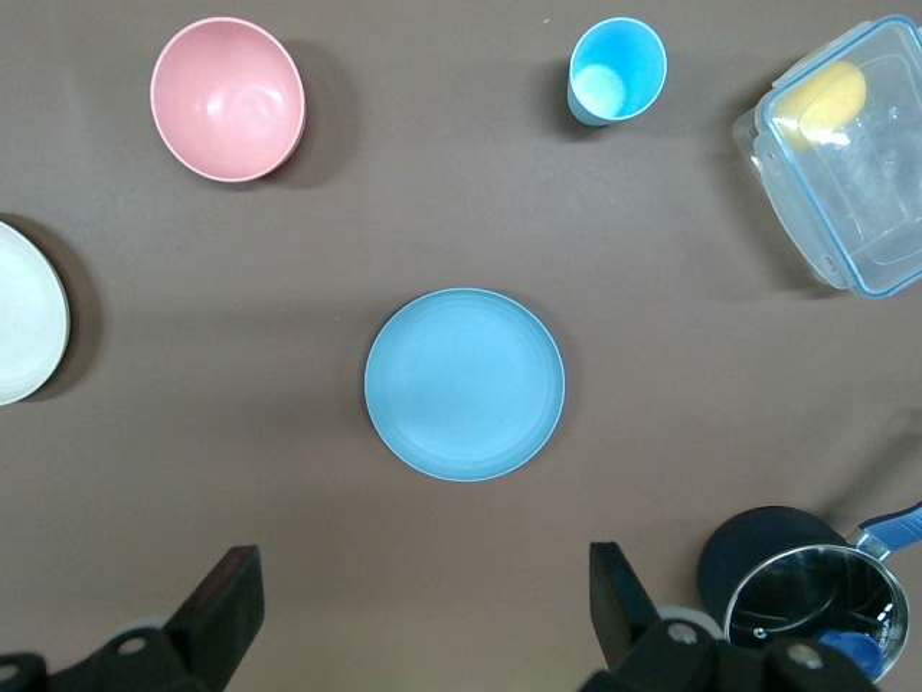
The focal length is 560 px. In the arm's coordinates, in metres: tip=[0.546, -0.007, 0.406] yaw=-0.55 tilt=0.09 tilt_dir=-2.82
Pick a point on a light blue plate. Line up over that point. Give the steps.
Light blue plate: pixel (466, 366)
Going straight down, the gripper lands at: (473, 333)
Error right in the image ≈ -0.007 m
Error up in the image ≈ -0.034 m
Image right, in the arm's axes = (cos(yaw), sin(yaw)) = (cos(-0.55), sin(-0.55)) = (0.853, -0.523)
Image up, in the arm's axes = (-sin(yaw), cos(yaw)) = (0.523, 0.853)
Move = error right · image right + error up · image up = -0.007 · (0.853, -0.523) + (-0.034) · (0.523, 0.853) = (-0.024, -0.025) m
Goal = tip + move = (0.546, -0.007) + (-0.024, -0.025) = (0.522, -0.032) m
Length of the move = √((-0.024)² + (-0.025)²) = 0.035 m
Lined up to begin with (within 0.02 m)? 0.035 ≥ 0.02, so no
